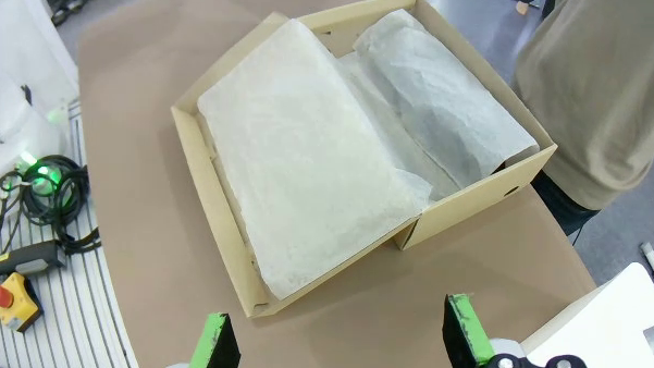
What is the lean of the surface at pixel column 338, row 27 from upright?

2 degrees

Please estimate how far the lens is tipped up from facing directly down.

29 degrees

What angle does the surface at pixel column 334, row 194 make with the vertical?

55 degrees

